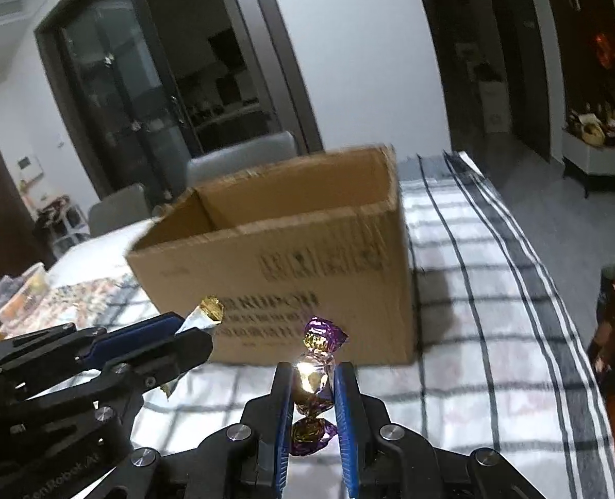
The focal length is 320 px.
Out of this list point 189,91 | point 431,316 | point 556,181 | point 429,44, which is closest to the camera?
point 431,316

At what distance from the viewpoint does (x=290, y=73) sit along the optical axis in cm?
127.3

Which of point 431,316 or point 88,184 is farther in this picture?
point 88,184

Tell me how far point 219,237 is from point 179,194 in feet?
6.148

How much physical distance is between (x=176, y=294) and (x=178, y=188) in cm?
180.4

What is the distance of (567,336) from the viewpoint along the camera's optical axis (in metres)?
0.210

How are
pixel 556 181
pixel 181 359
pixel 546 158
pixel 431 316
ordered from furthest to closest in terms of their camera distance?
1. pixel 546 158
2. pixel 556 181
3. pixel 431 316
4. pixel 181 359

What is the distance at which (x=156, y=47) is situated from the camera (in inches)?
51.81

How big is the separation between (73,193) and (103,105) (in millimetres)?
715

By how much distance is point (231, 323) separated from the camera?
263 millimetres

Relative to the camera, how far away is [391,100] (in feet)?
4.127

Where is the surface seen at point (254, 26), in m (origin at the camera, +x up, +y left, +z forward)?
(1.123, 0.262, 1.285)

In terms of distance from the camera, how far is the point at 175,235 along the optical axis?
321 millimetres

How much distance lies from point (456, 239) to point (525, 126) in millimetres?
3031

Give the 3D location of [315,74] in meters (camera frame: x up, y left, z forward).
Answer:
(0.778, -0.032, 1.259)

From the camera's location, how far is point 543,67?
5.521 feet

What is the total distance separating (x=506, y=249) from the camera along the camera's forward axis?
1.096 feet

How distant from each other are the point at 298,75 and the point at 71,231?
6.079 ft

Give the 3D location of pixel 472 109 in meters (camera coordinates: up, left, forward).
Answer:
(1.575, -1.763, 2.895)

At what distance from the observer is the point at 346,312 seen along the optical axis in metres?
0.225

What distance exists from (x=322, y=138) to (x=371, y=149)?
47.76 inches

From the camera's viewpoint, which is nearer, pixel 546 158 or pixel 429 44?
pixel 429 44

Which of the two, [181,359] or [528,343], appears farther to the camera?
[528,343]
